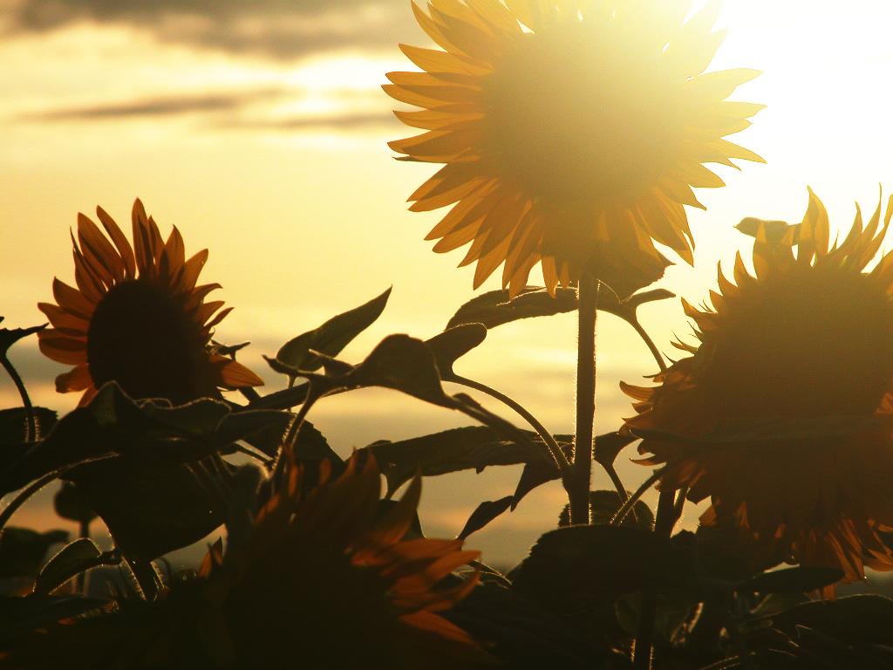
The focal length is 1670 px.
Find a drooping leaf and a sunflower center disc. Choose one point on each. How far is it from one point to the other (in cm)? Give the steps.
Drooping leaf: at (545, 305), depth ≈ 113.1 cm
Sunflower center disc: at (581, 114), depth ≈ 107.8 cm
Difference in the image plane ≈ 12.4 cm
Depth difference = 113.1 − 107.8 = 5.3 cm
Total distance = √(difference in the image plane² + depth difference²) = √(12.4² + 5.3²) = 13.5 cm
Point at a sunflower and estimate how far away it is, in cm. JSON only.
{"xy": [138, 317], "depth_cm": 124.4}
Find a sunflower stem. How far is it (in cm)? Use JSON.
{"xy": [585, 403], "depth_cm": 103.5}
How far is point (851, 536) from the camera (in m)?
1.116
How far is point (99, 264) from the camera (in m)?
1.250
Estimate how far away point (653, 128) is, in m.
1.075
